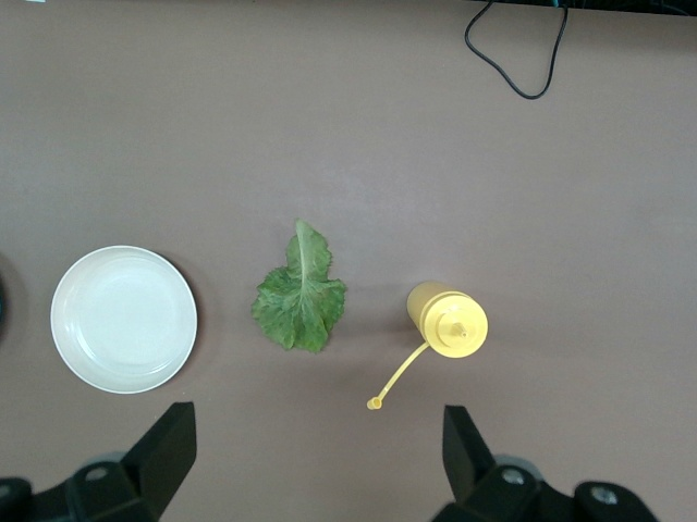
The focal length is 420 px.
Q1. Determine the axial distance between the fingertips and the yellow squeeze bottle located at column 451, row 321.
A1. 231 mm

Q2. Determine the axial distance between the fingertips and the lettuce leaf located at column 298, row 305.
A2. 391 mm

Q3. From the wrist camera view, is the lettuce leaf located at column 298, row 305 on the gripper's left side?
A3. Yep

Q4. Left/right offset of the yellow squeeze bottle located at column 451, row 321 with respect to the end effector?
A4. Right 107 mm

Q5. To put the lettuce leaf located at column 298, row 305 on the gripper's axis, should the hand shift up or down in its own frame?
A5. Down

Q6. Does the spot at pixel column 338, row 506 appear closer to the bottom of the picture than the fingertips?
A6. Yep

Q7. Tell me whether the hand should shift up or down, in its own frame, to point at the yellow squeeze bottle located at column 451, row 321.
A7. Down

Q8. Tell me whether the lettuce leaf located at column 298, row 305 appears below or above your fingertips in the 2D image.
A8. Above

